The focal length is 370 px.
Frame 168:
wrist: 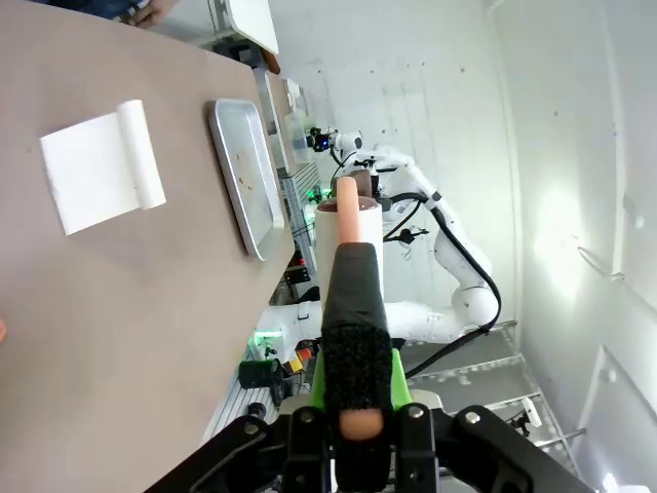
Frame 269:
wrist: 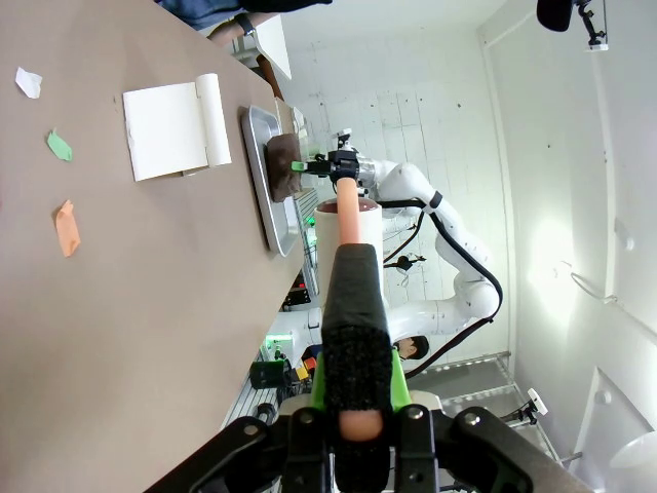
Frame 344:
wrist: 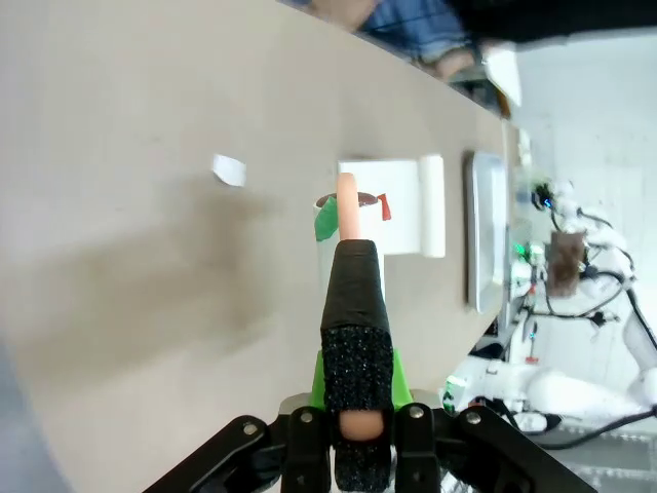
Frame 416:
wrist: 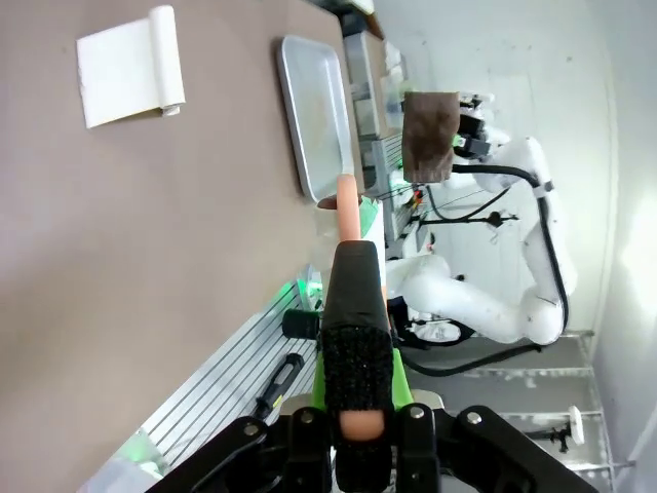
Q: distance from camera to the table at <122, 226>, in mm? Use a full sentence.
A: From where the picture was taken, the table at <122, 226> is about 372 mm away.
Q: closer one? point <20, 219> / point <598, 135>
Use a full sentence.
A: Of point <598, 135> and point <20, 219>, the one nearer the lens is point <20, 219>.
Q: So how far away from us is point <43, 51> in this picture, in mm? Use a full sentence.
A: The camera sees point <43, 51> at a depth of 251 mm.
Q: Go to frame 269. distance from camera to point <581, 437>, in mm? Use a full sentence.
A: The depth of point <581, 437> is 2277 mm.
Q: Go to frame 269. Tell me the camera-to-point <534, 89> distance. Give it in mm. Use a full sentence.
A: In camera coordinates, point <534, 89> has a depth of 2507 mm.
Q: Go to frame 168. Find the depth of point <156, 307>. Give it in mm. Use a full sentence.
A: Point <156, 307> is at a depth of 446 mm.
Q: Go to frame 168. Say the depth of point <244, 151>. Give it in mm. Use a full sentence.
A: Point <244, 151> appears at a camera distance of 867 mm.
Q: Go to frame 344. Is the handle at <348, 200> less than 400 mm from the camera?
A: Yes
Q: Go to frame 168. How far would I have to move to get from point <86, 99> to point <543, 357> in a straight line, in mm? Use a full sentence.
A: From point <86, 99> to point <543, 357> it is 4004 mm.
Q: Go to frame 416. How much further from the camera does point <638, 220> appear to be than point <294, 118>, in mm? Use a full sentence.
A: The camera's distance to point <638, 220> is greater than its distance to point <294, 118> by 1631 mm.
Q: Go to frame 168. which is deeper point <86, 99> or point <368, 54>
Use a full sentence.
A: From the camera's viewpoint, the farther of point <86, 99> and point <368, 54> is point <368, 54>.
